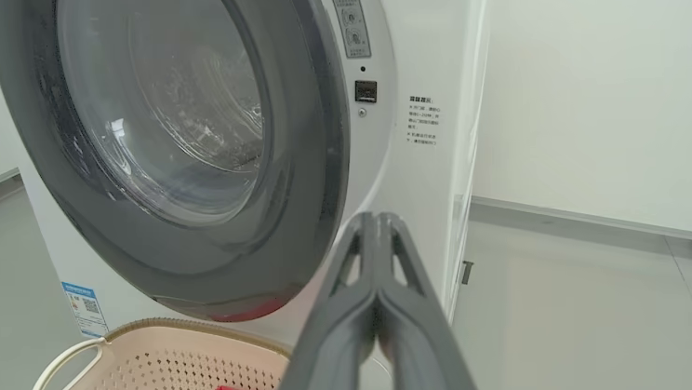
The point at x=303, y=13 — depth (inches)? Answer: Its depth is about 12.7 inches.
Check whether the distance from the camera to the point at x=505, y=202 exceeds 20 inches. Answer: Yes.
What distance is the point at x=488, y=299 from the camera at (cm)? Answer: About 86.1 centimetres.
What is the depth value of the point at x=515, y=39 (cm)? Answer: It's about 90.5 centimetres away.
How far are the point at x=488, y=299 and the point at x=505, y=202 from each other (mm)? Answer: ~270 millimetres
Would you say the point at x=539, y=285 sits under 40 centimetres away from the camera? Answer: No.
